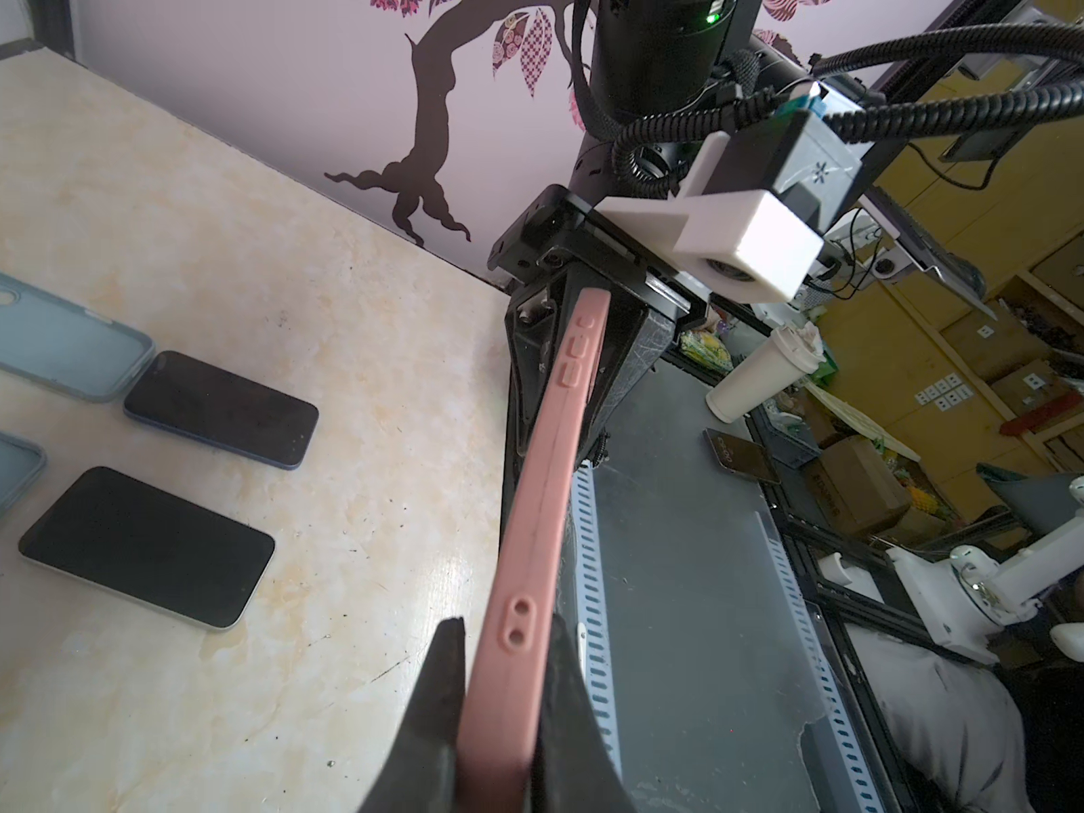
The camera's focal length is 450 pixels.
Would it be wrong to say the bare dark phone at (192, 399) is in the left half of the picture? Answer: no
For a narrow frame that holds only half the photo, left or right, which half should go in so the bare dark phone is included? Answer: left
